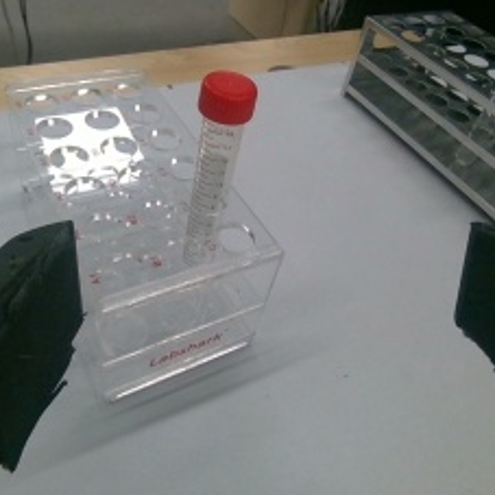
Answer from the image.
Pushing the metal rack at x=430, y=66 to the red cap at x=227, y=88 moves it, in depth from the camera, closer
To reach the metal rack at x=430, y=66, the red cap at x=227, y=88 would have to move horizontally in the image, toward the right.
